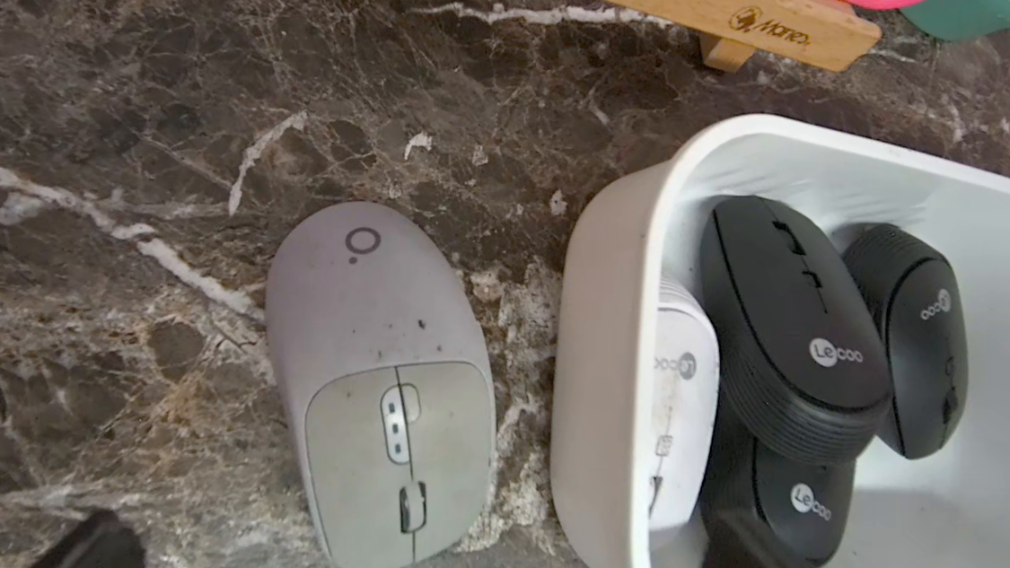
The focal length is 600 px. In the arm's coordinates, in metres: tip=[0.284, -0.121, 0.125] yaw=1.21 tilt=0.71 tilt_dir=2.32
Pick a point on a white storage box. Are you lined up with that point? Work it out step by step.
White storage box: at (988, 557)
Going straight down, the gripper lands at: (322, 440)
Offset right in the image ~ 0.298 m
Offset up in the image ~ -0.071 m
Image right, in the arm's axes = (cos(yaw), sin(yaw)) = (cos(1.21), sin(1.21)) = (0.353, 0.936)
Image up, in the arm's axes = (-sin(yaw), cos(yaw)) = (-0.936, 0.353)
Move = offset right * image right + offset up * image up = 0.298 * (0.353, 0.936) + (-0.071) * (-0.936, 0.353) = (0.172, 0.254) m
Target = tip + move = (0.284, -0.121) + (0.172, 0.254) = (0.456, 0.133) m
Length of the move = sqrt(0.172**2 + 0.254**2) = 0.307 m
Lined up (within 0.02 m)? 0.307 >= 0.02, so no
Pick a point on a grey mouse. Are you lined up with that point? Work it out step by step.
Grey mouse: at (378, 352)
Going straight down, the gripper lands at: (322, 440)
Offset right in the image ~ 0.014 m
Offset up in the image ~ 0.022 m
Image right, in the arm's axes = (cos(yaw), sin(yaw)) = (cos(1.21), sin(1.21)) = (0.353, 0.936)
Image up, in the arm's axes = (-sin(yaw), cos(yaw)) = (-0.936, 0.353)
Move = offset right * image right + offset up * image up = 0.014 * (0.353, 0.936) + 0.022 * (-0.936, 0.353) = (-0.016, 0.021) m
Target = tip + move = (0.284, -0.121) + (-0.016, 0.021) = (0.268, -0.100) m
Length of the move = sqrt((-0.016)**2 + 0.021**2) = 0.026 m
Lined up (within 0.02 m)? 0.026 >= 0.02, so no
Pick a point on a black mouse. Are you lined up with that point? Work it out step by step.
Black mouse: at (904, 277)
Going straight down, the gripper lands at: (322, 440)
Offset right in the image ~ 0.246 m
Offset up in the image ~ 0.044 m
Image right, in the arm's axes = (cos(yaw), sin(yaw)) = (cos(1.21), sin(1.21)) = (0.353, 0.936)
Image up, in the arm's axes = (-sin(yaw), cos(yaw)) = (-0.936, 0.353)
Move = offset right * image right + offset up * image up = 0.246 * (0.353, 0.936) + 0.044 * (-0.936, 0.353) = (0.046, 0.246) m
Target = tip + move = (0.284, -0.121) + (0.046, 0.246) = (0.330, 0.125) m
Length of the move = sqrt(0.046**2 + 0.246**2) = 0.250 m
Lined up (within 0.02 m)? 0.250 >= 0.02, so no
